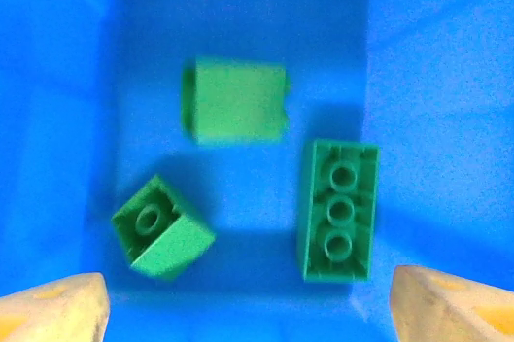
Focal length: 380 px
<question>If the green lego @ (164, 235) were dragged vertically to the bottom of the photo, would the bottom-right quarter contain it?</question>
<answer>No.</answer>
<question>For a loop over y counting up from 0 in top-left-origin pixel coordinates, which is reached first, the green brick @ (233, 99) or the green lego @ (164, 235)?</question>
<answer>The green brick.</answer>
<question>If the picture stays fixed, which way must the frame move to put the green lego @ (164, 235) in the centre, left or right?</question>
<answer>Left.</answer>
